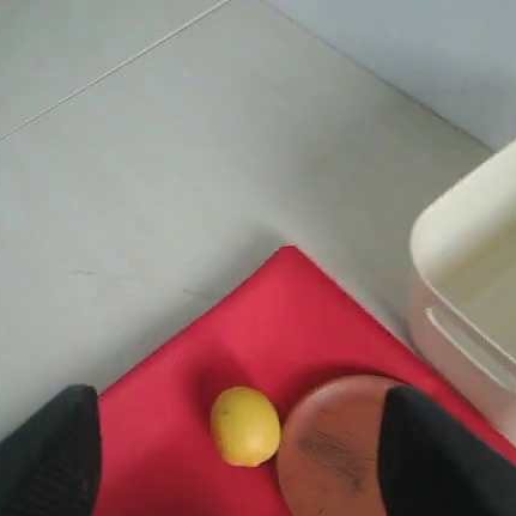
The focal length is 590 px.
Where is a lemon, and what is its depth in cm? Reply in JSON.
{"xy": [243, 424], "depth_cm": 47.3}
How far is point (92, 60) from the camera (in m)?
0.839
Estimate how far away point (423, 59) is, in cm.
64.8
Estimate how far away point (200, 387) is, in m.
0.539
